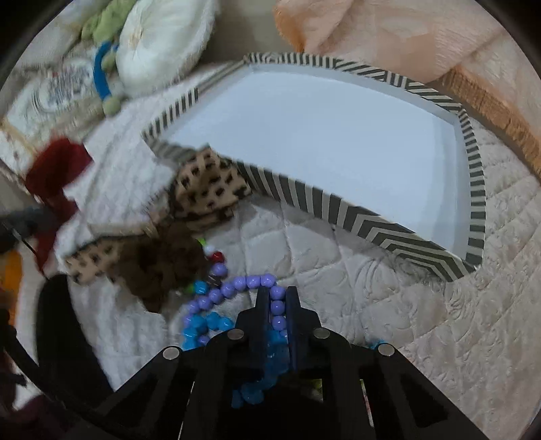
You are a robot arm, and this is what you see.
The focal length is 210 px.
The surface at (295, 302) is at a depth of 104 mm.
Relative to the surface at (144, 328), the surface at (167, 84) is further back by 194 mm.
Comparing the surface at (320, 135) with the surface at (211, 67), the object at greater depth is the surface at (211, 67).
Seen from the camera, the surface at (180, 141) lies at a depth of 213 mm.
